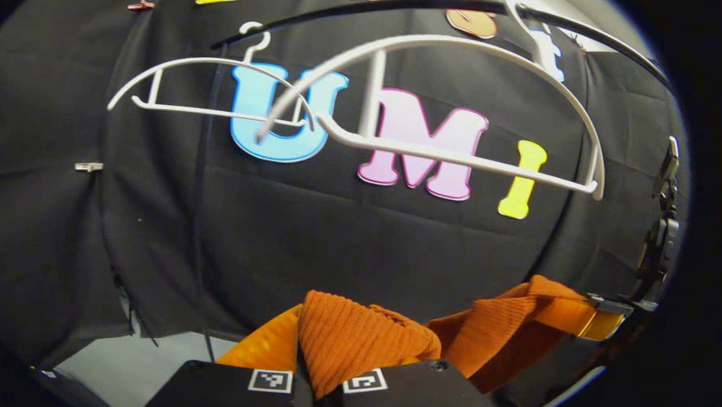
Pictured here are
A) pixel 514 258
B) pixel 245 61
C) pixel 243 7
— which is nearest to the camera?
pixel 245 61

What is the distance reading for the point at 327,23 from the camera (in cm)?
54.3

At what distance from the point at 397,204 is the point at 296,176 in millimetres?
292

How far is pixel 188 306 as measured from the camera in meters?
0.820

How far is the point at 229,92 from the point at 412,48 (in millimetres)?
554

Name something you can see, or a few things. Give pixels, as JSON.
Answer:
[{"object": "black rail", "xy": [441, 5]}, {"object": "large white hanger", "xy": [441, 99]}, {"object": "orange knit garment", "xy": [362, 338]}]

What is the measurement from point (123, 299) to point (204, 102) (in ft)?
3.265

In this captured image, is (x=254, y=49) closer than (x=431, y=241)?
Yes

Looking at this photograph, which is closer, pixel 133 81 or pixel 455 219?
pixel 133 81

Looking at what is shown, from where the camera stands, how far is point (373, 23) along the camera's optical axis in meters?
0.557

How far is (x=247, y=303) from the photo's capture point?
79.3 cm

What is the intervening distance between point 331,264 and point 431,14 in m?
0.967

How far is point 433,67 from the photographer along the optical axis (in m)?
0.604

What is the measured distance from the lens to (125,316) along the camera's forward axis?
618 millimetres

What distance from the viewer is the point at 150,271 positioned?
68.9 centimetres

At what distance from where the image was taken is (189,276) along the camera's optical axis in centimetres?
76.2

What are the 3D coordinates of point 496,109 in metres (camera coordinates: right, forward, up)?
(0.430, 0.633, 0.307)

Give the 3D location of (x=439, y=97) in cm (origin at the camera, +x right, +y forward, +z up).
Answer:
(23.6, 62.7, 33.0)
